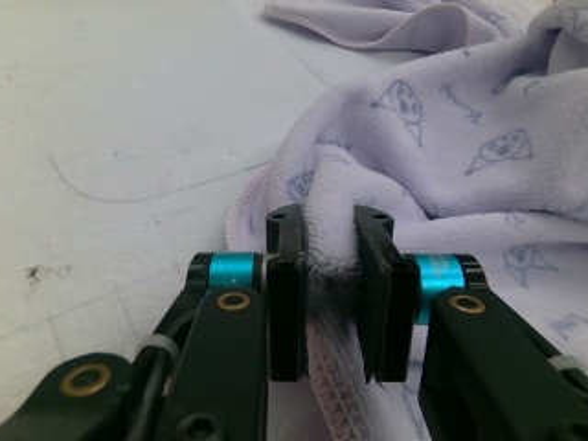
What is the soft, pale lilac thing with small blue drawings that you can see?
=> A towel or cloth
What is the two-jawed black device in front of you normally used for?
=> Gripping and holding objects
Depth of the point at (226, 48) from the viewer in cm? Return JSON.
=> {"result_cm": 23.3}
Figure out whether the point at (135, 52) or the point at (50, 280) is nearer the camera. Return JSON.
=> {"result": "point at (50, 280)"}
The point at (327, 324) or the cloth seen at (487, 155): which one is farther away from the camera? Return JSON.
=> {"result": "cloth seen at (487, 155)"}
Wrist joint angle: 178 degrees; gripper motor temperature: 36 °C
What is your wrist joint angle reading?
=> 178 degrees
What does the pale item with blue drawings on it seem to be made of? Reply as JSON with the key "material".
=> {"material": "fabric"}
